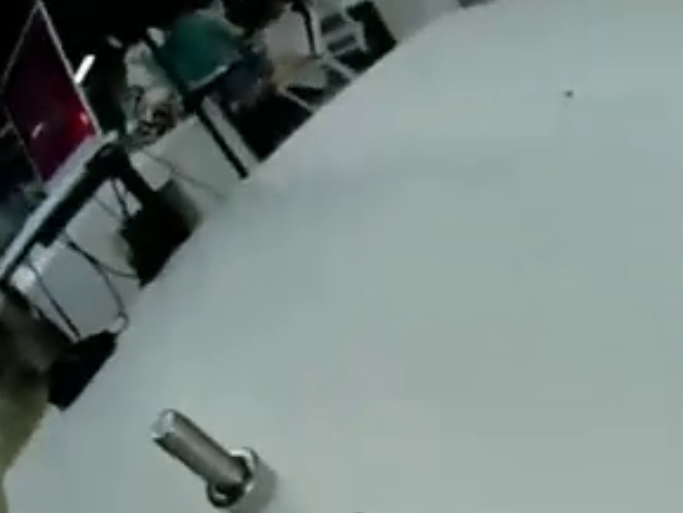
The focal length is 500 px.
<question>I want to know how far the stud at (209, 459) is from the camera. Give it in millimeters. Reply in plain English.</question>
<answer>Maybe 221mm.</answer>
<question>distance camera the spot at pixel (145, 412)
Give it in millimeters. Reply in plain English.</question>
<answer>Roughly 383mm from the viewpoint.</answer>
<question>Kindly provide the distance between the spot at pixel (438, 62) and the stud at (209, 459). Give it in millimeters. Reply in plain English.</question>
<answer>They're about 640mm apart.</answer>
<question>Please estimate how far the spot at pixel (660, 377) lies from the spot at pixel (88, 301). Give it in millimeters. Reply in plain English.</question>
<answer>Estimated: 2199mm.</answer>
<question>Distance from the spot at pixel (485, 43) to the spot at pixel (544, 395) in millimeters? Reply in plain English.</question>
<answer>Around 592mm.</answer>
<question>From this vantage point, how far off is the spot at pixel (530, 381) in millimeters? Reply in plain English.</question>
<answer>Close to 201mm.</answer>
